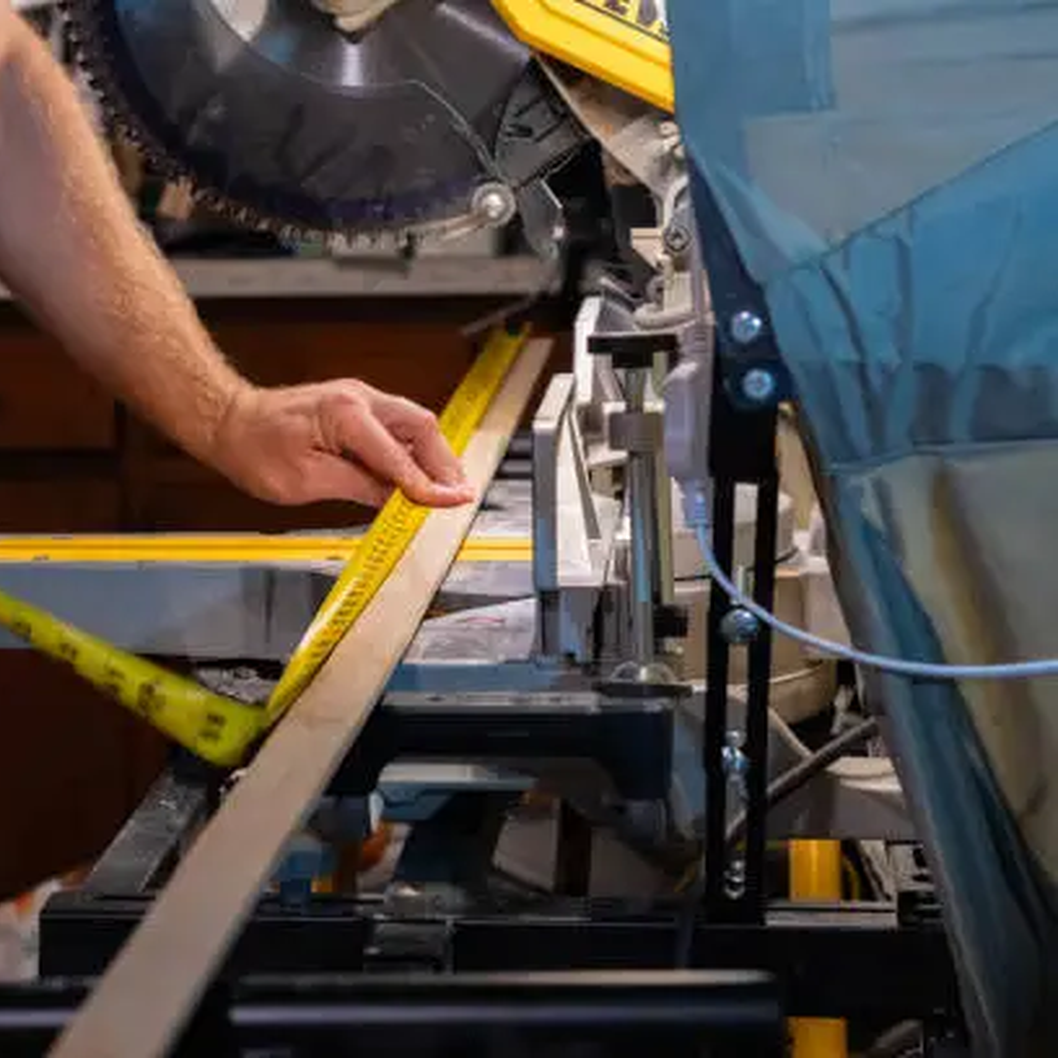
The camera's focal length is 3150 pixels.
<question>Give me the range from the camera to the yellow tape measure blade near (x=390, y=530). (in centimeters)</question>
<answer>177.2 cm, roughly.</answer>
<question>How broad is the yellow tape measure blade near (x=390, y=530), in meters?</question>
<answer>About 0.023 m, judging by the image.</answer>
